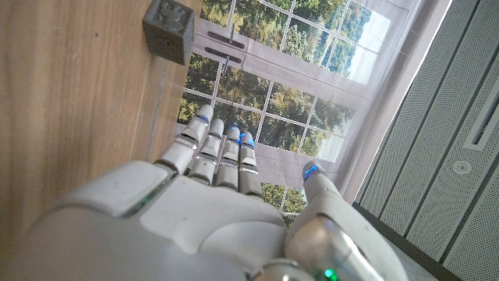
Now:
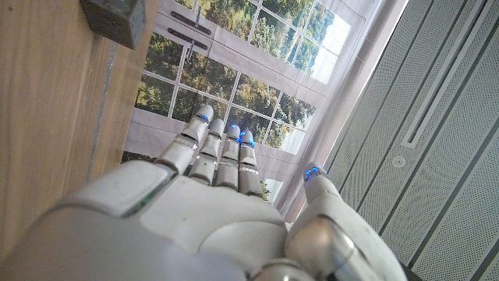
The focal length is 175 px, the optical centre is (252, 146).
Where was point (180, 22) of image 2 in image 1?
[216, 40]
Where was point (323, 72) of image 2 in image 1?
[361, 73]
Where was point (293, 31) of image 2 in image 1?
[326, 34]
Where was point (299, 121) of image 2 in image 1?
[336, 126]
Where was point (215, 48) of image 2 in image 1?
[248, 61]
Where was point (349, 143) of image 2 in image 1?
[393, 148]
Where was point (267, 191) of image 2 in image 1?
[305, 202]
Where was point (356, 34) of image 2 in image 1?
[398, 28]
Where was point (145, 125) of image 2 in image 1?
hidden
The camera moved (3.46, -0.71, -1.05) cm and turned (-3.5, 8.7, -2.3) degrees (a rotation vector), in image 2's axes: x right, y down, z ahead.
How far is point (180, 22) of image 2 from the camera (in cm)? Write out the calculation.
Match in image 1: (216, 40)
Lens distortion: small, but non-square pixels can throw off triangulation
Depth ≈ 55.9 cm
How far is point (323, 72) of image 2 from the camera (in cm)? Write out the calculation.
Match in image 1: (361, 73)
Lens distortion: small, but non-square pixels can throw off triangulation
Depth ≈ 77.2 cm
